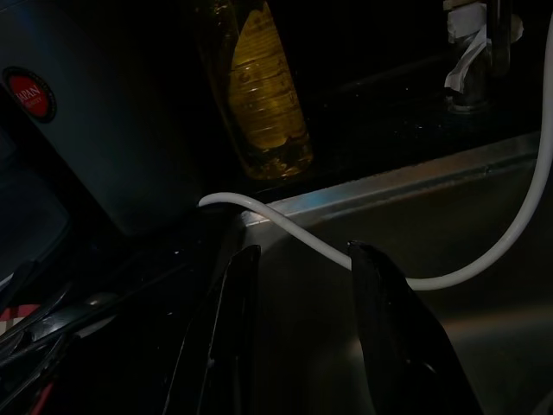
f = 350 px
What depth does the camera see the white hose @ x=260, y=210 at? Use cm. Use a full sentence.
Relative to the camera, the white hose @ x=260, y=210 sits at a depth of 34.0 centimeters.
Distance to the spot at pixel x=54, y=210 exceeds distance to the spot at pixel x=524, y=193 by how much? Use cm. Use a full sentence.
The difference in camera distance, the spot at pixel x=54, y=210 minus the spot at pixel x=524, y=193, is 11.6 centimeters.
How far do you reckon the spot at pixel x=47, y=55 is from the white hose @ x=260, y=210? Use cm. Use a full sentence.
Measured in 3D, the distance from the spot at pixel x=47, y=55 to the white hose @ x=260, y=210 is 21.3 centimeters.
Say the depth of the spot at pixel x=438, y=126. Use cm. Use a full sentence.
From where the picture was taken, the spot at pixel x=438, y=126 is about 34.1 centimeters away.
which is deeper the spot at pixel x=377, y=328 or the spot at pixel x=346, y=163
Use a full sentence.
Comparing the spot at pixel x=346, y=163 and the spot at pixel x=377, y=328, the more distant object is the spot at pixel x=346, y=163.
